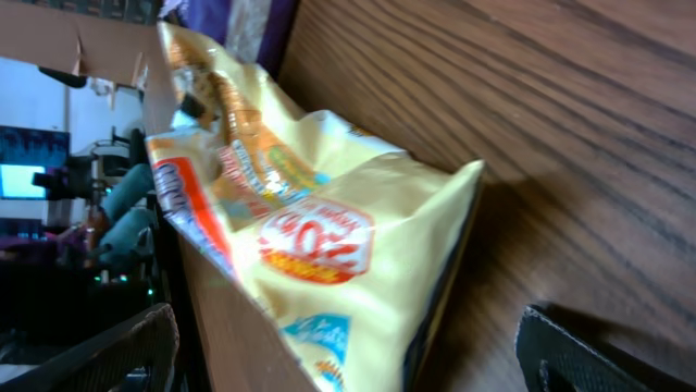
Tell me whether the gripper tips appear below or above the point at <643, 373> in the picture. above
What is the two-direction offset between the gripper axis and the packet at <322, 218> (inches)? left by 0.3 inches; up by 0.8 inches
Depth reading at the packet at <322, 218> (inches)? 4.2 inches
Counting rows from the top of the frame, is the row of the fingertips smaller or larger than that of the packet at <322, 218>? larger
